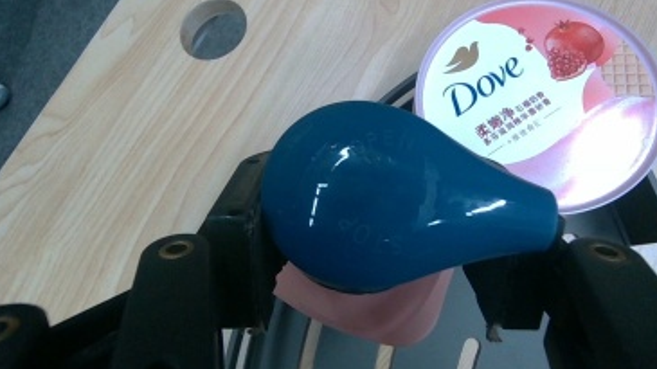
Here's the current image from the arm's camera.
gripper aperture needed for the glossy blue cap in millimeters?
Just about 48 millimetres.

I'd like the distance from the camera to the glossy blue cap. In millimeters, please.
It's roughly 74 millimetres from the lens.

